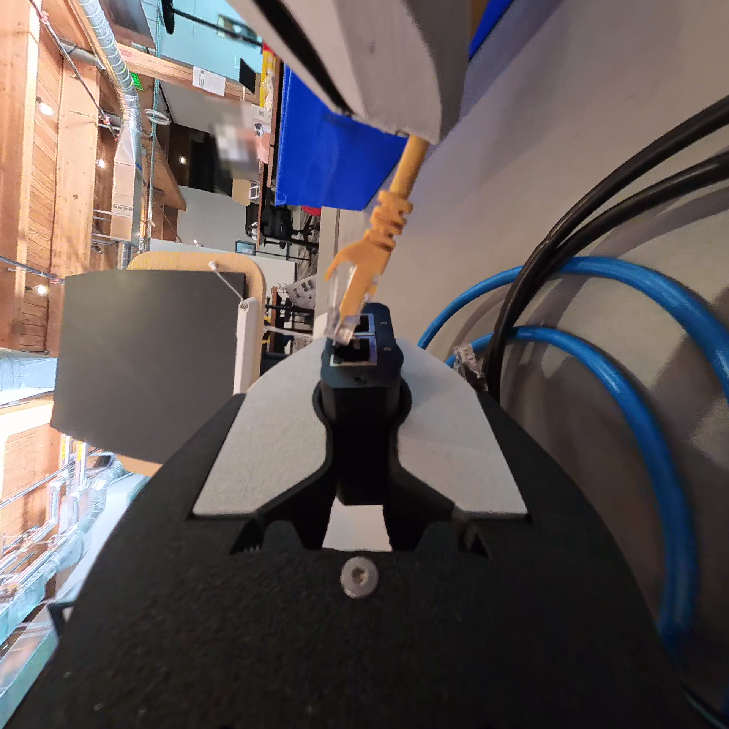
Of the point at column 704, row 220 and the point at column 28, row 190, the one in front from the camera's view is the point at column 704, row 220.
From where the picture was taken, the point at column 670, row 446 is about 86mm away.
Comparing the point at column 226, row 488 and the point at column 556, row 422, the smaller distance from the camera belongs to the point at column 226, row 488.
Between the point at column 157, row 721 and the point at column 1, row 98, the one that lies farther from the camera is the point at column 1, row 98.
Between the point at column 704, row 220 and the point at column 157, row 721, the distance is 149mm.
